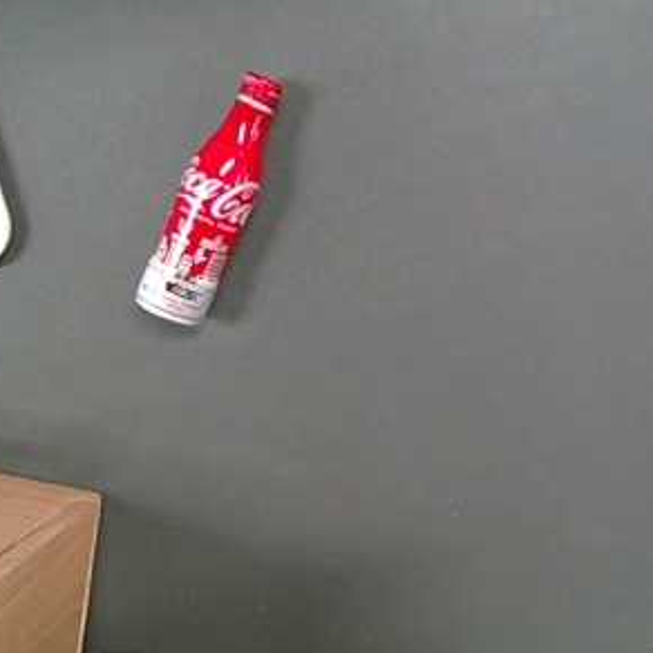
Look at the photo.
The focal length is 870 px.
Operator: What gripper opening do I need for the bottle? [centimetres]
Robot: 5.2 centimeters
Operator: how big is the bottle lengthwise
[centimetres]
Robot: 19.1 centimeters
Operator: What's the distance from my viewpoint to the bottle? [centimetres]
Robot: 62.1 centimeters
